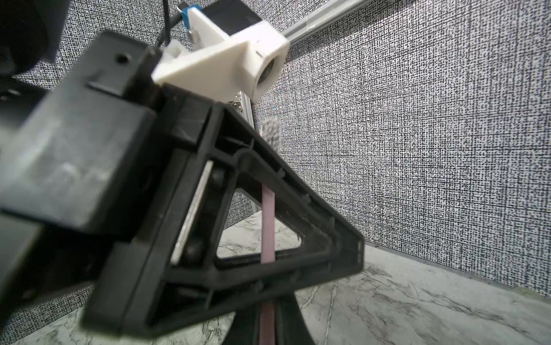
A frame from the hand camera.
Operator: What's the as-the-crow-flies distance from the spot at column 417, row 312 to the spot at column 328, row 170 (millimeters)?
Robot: Somewhere around 307 mm.
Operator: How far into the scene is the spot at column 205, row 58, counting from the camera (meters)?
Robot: Depth: 0.084 m.
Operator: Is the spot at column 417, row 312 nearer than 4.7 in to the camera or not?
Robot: no
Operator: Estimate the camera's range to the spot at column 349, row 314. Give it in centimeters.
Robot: It's about 29.9 cm away.
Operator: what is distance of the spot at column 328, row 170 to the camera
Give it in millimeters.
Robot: Depth: 516 mm.
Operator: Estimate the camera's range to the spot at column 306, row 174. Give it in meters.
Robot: That's 0.576 m.
